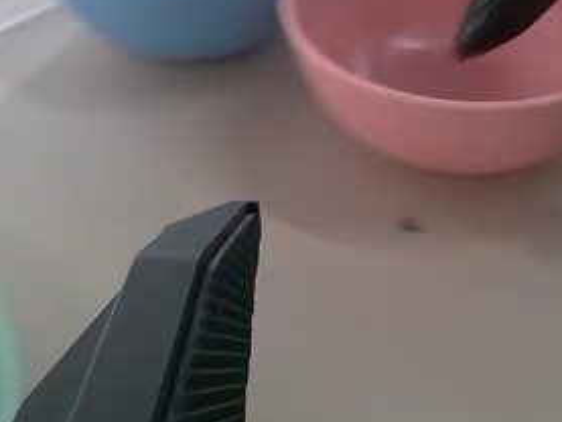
> Compare the depth of the spot at 65,145 and the spot at 149,315. Which is farther?
spot at 65,145
> depth from camera for the spot at 185,331
Report lengths in metres. Roughly is fine.
0.07
> what depth is the spot at 19,138 at
Report lengths in metres. Roughly is fine.
0.34
> What's the range from the camera to the spot at 425,230? Report lengths in metres. Roughly is fine.
0.28
